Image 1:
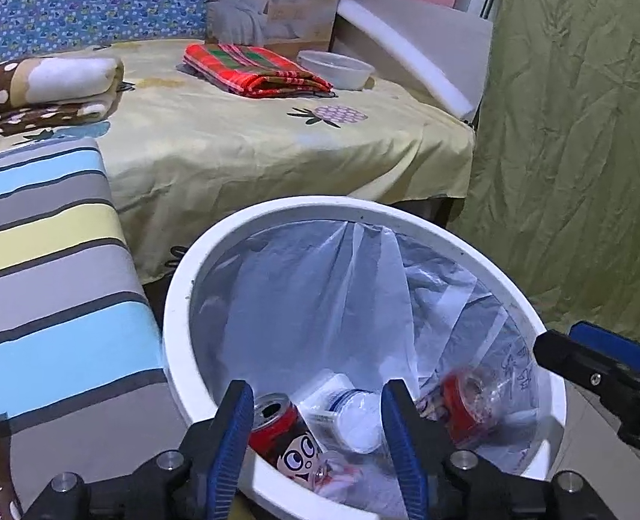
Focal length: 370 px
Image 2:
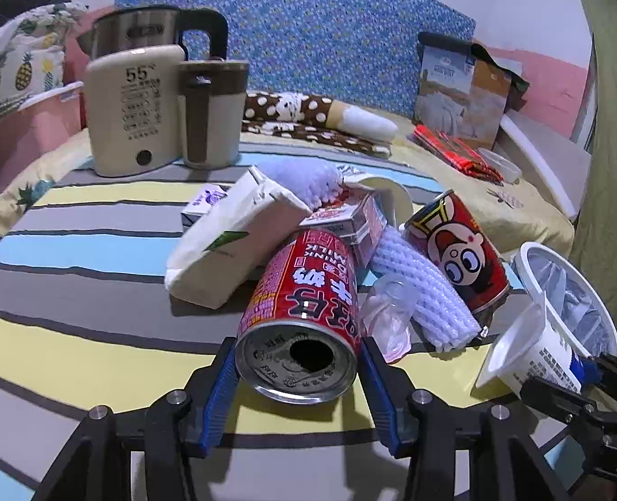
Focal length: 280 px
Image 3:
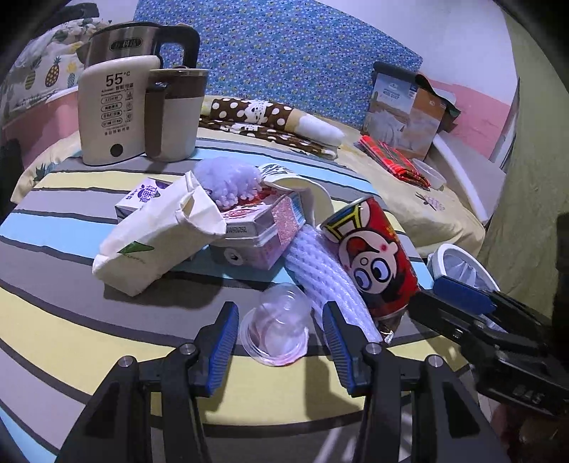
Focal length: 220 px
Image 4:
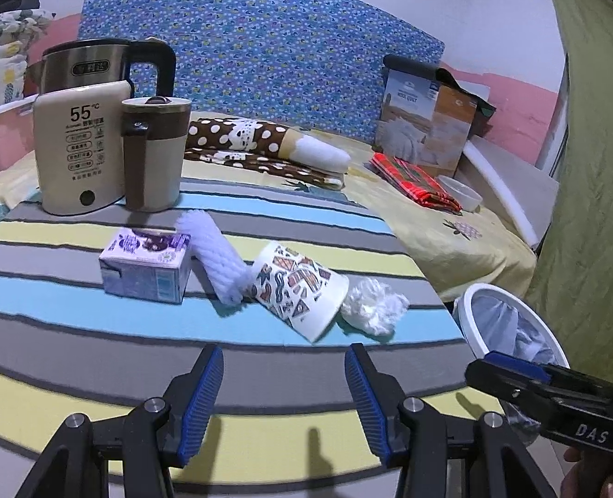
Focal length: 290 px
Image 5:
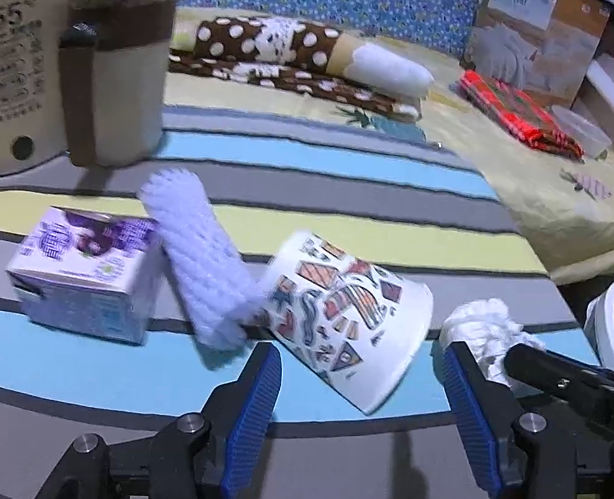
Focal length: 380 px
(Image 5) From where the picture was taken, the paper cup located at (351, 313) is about 16.3 centimetres away.
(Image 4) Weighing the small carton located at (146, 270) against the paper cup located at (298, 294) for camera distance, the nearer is the small carton.
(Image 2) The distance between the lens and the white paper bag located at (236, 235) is 13.1 centimetres.
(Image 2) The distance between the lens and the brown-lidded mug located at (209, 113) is 25.7 centimetres.
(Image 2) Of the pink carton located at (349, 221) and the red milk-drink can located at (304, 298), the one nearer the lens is the red milk-drink can.
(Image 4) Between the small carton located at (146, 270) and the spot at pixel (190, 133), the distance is 59.8 centimetres.
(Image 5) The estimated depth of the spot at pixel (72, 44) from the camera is 15.8 centimetres.
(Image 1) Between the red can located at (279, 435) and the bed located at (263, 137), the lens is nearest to the red can.
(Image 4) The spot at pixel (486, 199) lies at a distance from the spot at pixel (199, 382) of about 144.2 centimetres.
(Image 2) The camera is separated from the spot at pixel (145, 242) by 19.4 centimetres.
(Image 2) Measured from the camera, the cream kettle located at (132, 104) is 23.4 centimetres away.
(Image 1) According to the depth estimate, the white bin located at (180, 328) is 15.5 centimetres from the camera.
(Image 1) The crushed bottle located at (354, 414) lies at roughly 25.3 centimetres from the camera.
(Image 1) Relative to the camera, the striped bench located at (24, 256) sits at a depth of 17.4 centimetres.
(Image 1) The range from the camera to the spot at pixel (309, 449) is 23.1 centimetres.
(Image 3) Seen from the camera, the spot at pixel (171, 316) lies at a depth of 12.4 centimetres.
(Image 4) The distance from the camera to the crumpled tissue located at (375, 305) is 23.8 centimetres.
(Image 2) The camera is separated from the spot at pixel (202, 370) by 8.7 centimetres.
